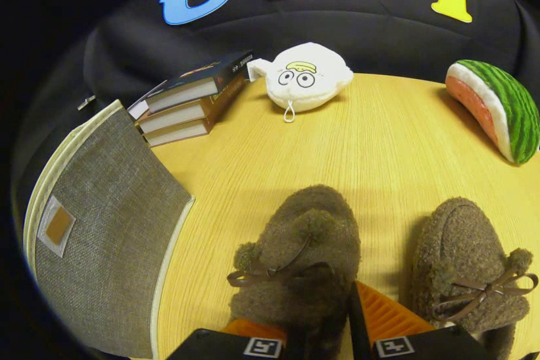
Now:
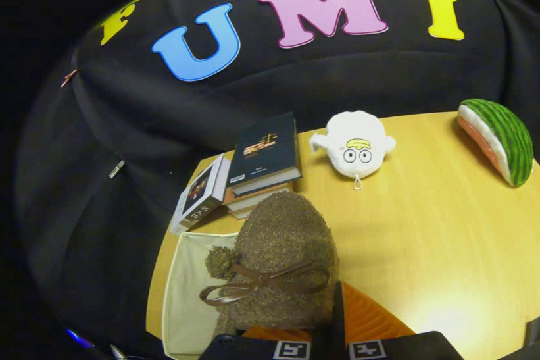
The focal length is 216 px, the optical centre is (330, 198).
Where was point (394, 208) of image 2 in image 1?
[326, 149]
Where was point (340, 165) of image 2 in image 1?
[272, 89]
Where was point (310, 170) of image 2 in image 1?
[247, 103]
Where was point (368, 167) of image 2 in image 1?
[306, 93]
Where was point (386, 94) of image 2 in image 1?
[372, 56]
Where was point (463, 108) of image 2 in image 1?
[454, 66]
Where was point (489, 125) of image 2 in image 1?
[483, 78]
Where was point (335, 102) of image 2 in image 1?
hidden
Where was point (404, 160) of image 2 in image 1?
[366, 106]
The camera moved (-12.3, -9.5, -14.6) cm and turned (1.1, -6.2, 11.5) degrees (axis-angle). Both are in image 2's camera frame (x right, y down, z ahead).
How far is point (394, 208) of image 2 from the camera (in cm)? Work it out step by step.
Match in image 1: (326, 149)
Lens distortion: too large to triangulate
Estimated depth: about 43.7 cm
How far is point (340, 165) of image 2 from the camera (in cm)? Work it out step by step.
Match in image 1: (272, 89)
Lens distortion: too large to triangulate
Estimated depth: about 47.8 cm
